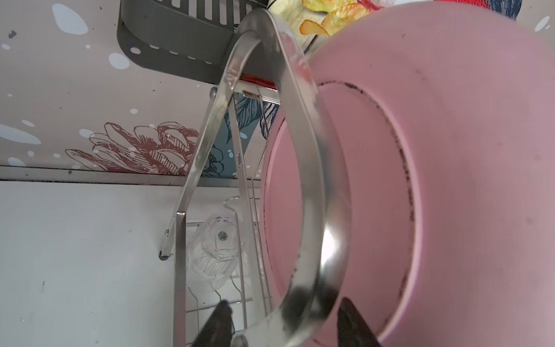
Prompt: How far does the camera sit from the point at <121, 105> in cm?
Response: 39.5 cm.

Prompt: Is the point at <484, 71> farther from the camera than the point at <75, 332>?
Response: Nope.

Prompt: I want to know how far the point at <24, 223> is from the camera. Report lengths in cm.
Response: 37.2 cm.

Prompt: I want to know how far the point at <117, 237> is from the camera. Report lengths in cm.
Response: 41.6 cm.

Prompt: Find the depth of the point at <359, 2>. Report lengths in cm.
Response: 23.2 cm.

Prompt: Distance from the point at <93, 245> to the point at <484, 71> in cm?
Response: 48.4 cm.

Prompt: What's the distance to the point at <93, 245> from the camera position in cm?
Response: 39.6 cm.

